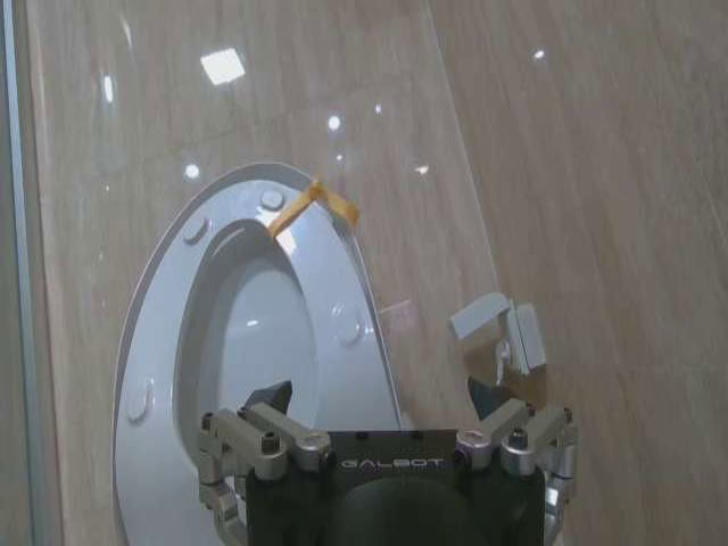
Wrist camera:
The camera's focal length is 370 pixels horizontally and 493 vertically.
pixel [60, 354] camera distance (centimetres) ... 84
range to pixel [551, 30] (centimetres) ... 47
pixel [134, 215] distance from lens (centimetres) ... 89
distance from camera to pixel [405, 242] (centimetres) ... 84
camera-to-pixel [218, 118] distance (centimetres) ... 92
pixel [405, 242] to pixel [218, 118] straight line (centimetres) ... 52
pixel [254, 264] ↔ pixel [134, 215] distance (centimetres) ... 49
